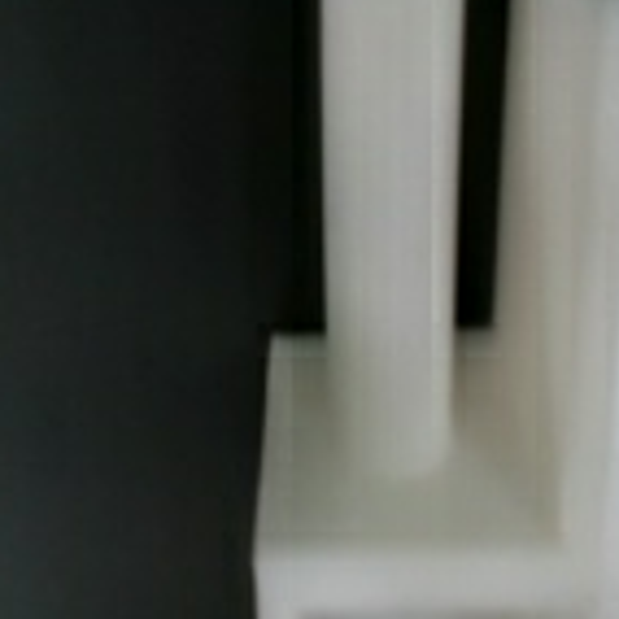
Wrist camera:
[request] How far into the scene is the spot at pixel (15, 411), counting from the camera?
[reply] 0.099 meters
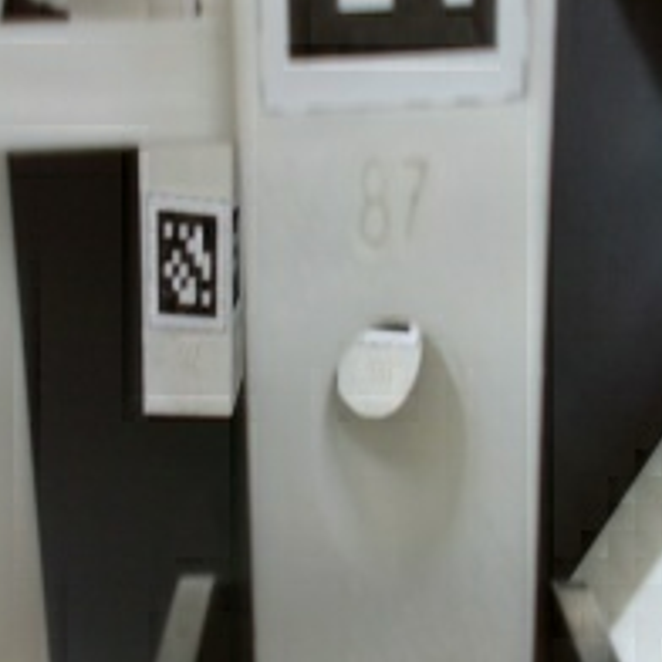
[request] How far into the scene is the spot at pixel (606, 508), counting from the camera?
[reply] 0.219 meters
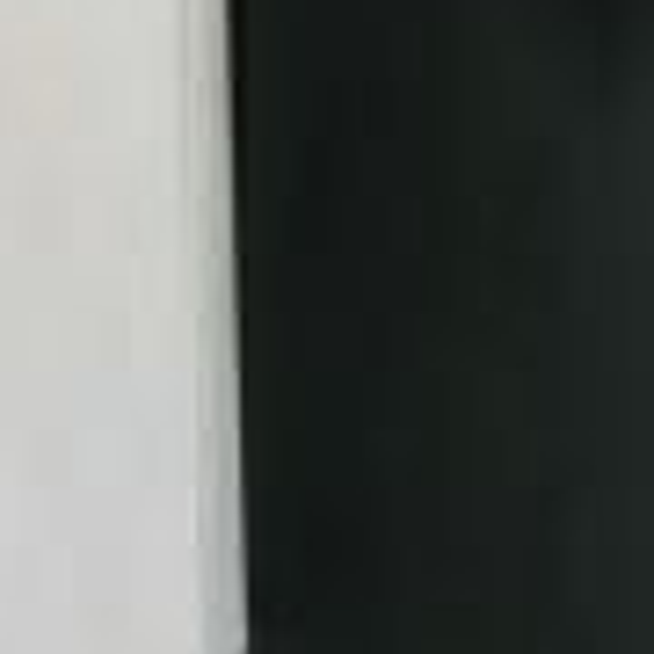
[request] How far into the scene is the spot at pixel (643, 47), counting from the camera?
[reply] 0.157 meters
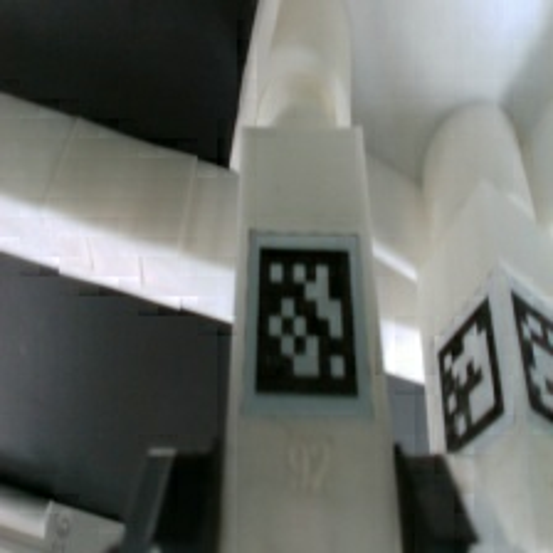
[request] How far into the scene is the spot at pixel (156, 396), counting from the camera?
[reply] 0.272 meters
